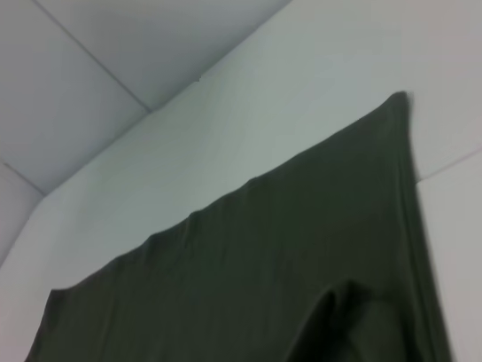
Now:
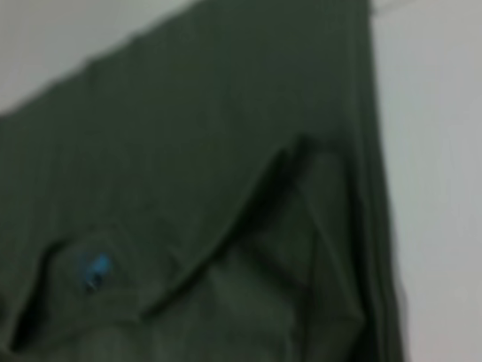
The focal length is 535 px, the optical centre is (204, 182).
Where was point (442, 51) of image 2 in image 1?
out of view
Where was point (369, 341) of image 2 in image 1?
out of view
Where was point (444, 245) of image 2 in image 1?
out of view
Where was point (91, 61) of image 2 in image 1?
[155, 237]
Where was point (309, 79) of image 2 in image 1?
[359, 236]
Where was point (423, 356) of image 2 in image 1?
out of view
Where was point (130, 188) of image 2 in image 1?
[178, 351]
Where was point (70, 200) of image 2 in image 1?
out of view
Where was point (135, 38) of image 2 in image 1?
[197, 214]
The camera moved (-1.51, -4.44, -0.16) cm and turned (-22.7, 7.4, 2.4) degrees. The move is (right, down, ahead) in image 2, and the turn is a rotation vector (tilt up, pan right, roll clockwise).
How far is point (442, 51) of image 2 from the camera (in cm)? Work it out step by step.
Match in image 1: out of view, so can't triangulate
Depth by eye ≈ 31.3 cm
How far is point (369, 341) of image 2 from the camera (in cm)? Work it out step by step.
Match in image 1: out of view, so can't triangulate
Depth by eye ≈ 27.0 cm
